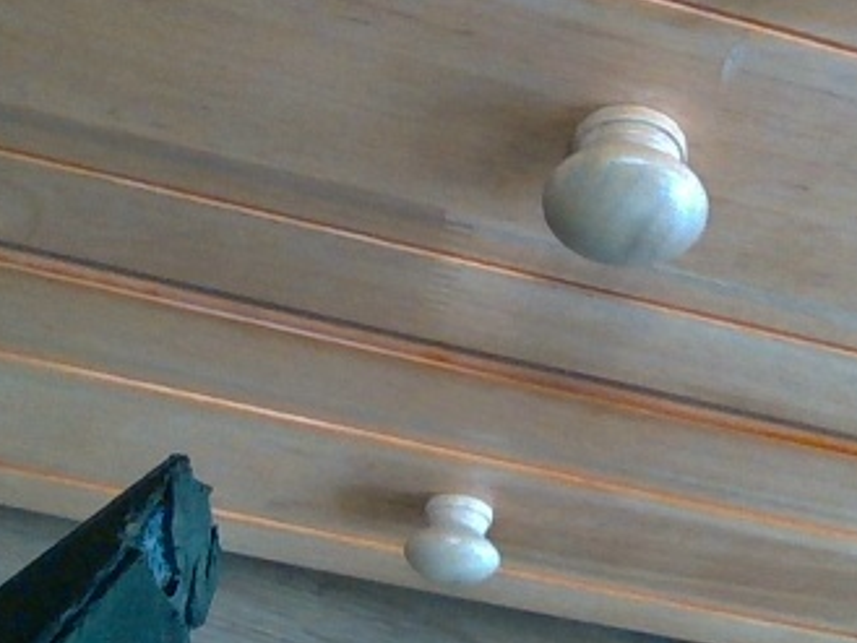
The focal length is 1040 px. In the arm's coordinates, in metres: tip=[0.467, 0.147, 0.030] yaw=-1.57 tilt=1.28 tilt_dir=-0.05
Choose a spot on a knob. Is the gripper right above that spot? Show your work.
Knob: at (626, 193)
Going straight down, the gripper lands: below the picture
Offset right in the picture: about 0.010 m
Offset up in the picture: about 0.060 m
Picture right, in the arm's axes = (cos(yaw), sin(yaw)) = (cos(-1.57), sin(-1.57)) = (0.001, -1.000)
Picture up, in the arm's axes = (-sin(yaw), cos(yaw)) = (1.000, 0.001)
Move = offset right * picture right + offset up * picture up = 0.010 * (0.001, -1.000) + 0.060 * (1.000, 0.001) = (0.060, -0.010) m
Goal = tip + move = (0.467, 0.147) + (0.060, -0.010) = (0.527, 0.137) m
Distance to move = sqrt(0.060^2 + (-0.010)^2) = 0.061 m
Lined up (within 0.02 m)? 0.061 >= 0.02, so no
